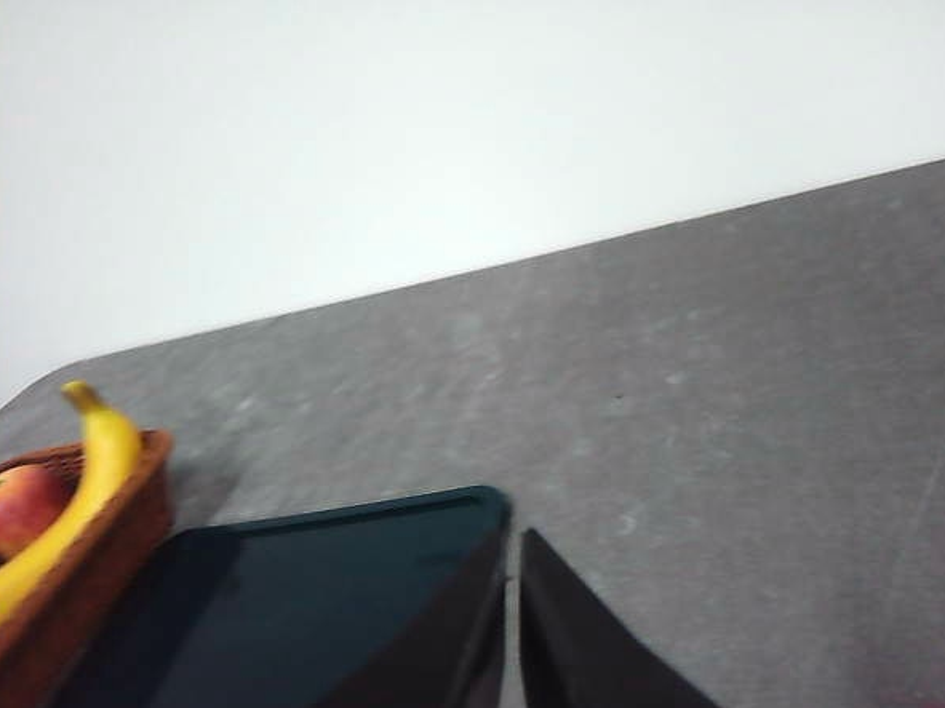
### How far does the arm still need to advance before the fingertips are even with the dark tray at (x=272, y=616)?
244 mm.

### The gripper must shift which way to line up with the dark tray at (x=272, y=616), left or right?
Left.

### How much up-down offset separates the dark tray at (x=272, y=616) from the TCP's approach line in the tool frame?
211 mm down.

